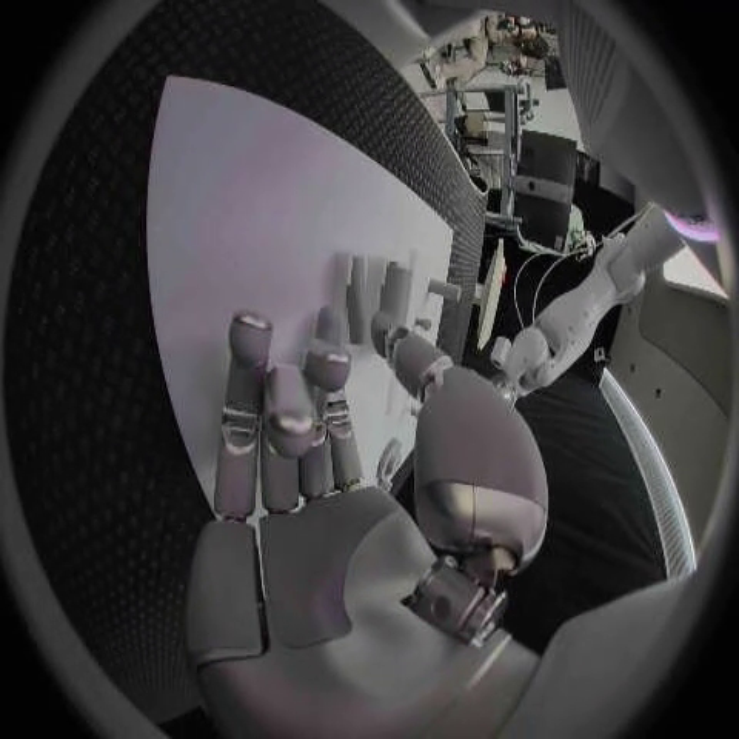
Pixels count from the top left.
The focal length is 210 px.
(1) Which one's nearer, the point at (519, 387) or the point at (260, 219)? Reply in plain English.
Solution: In the depth comparison of the point at (519, 387) and the point at (260, 219), the closer one is the point at (260, 219).
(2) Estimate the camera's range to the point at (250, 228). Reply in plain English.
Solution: From the viewpoint of this photo, the point at (250, 228) is 8.7cm away.
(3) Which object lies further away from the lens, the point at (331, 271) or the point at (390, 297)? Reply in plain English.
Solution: Ranking the point at (331, 271) and the point at (390, 297) by depth, the farther comes out as the point at (390, 297).
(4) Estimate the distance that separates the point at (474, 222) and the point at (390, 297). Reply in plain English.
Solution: The estimated distance from the point at (390, 297) to the point at (474, 222) is 45.4cm.
